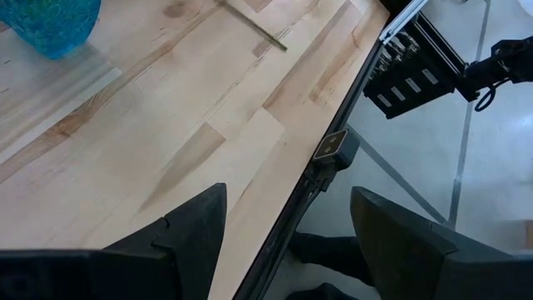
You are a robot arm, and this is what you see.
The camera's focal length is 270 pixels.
Tell me whether the blue vase is above or below the gripper axis in the wrist view, and how far. (Unit: inches) Roughly is fine. Don't use digits. up by three inches
How far forward must the end effector still travel before its fingertips draw even with the blue vase (inches)? Roughly is fine. Don't use digits. five inches
Give the lateral move that would center the gripper on the blue vase. (Unit: inches) Roughly is fine. Don't use digits. left by seven inches
